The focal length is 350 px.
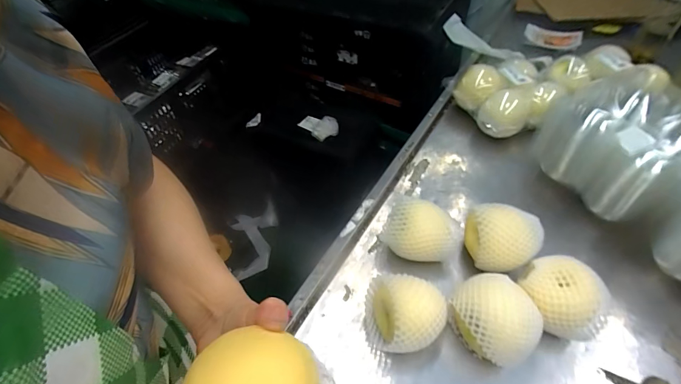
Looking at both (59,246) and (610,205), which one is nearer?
(59,246)

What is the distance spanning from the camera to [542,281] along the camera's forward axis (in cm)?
44.4

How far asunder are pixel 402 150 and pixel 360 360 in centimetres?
38.7

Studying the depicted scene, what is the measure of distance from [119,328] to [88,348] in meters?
0.02

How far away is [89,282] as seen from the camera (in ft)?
0.68

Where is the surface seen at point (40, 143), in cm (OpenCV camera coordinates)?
(-17.1, -2.8, 19.7)

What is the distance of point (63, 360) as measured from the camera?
0.592 feet

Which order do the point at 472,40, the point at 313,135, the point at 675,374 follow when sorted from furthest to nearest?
the point at 313,135 > the point at 472,40 > the point at 675,374

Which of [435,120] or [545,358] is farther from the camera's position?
[435,120]

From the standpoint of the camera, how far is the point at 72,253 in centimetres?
20.5

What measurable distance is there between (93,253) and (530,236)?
0.49 m

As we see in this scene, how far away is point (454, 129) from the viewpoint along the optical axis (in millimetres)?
757

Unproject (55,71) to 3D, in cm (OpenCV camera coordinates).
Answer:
(-16.7, -7.0, 20.3)

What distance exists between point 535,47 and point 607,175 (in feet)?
1.75

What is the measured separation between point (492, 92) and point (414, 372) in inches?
21.36

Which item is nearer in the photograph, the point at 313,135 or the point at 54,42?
the point at 54,42

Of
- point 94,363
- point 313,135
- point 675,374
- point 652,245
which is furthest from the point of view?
point 313,135

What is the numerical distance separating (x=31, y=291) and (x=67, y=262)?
32mm

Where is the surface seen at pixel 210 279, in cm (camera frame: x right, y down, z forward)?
(-11.5, 7.7, 30.6)

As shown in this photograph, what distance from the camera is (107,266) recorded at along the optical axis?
0.22 meters

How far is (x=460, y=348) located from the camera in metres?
0.47

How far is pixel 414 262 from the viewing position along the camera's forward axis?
539 millimetres

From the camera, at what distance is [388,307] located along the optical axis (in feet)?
1.42
